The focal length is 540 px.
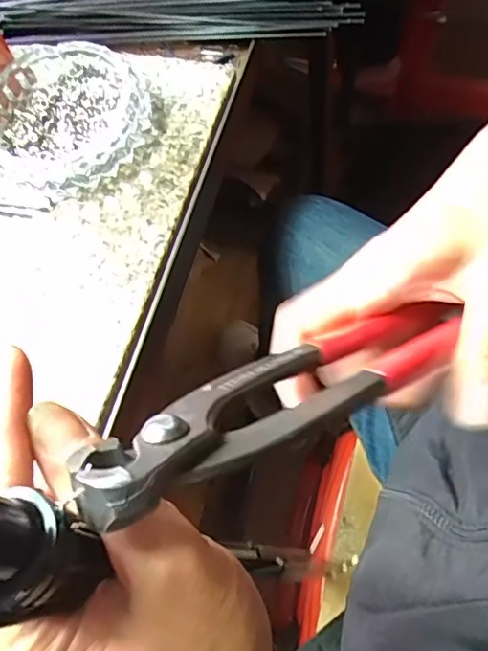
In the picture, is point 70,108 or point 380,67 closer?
point 70,108

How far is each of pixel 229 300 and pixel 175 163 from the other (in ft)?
2.356

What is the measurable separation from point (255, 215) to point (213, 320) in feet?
0.871

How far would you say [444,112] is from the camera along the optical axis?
128.3 cm

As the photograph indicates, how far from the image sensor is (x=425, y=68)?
118.7cm

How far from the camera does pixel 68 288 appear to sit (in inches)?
14.24

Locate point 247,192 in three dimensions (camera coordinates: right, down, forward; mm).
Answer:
(7, -278, 1120)

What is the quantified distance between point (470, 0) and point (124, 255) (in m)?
1.065

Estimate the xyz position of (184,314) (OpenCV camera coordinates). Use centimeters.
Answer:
(-11.2, -2.1, 101.3)

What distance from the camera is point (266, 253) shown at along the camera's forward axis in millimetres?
555

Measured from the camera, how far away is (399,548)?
0.327 meters

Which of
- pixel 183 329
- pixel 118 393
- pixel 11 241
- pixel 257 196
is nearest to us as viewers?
pixel 118 393

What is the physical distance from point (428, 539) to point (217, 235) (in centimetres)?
91.6

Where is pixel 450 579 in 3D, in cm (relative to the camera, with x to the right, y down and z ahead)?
(10.7, 13.1, 28.3)

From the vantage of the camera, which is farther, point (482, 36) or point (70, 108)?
point (482, 36)

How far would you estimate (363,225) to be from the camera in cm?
51.6

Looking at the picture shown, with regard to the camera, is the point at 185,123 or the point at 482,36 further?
the point at 482,36

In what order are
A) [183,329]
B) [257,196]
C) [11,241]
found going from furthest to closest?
[257,196] > [183,329] > [11,241]

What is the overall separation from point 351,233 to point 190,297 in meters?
0.559

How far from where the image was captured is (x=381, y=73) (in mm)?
1185

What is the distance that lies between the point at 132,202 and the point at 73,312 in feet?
0.289

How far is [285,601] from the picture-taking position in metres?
0.668

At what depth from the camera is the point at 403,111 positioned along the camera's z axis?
127.3 centimetres
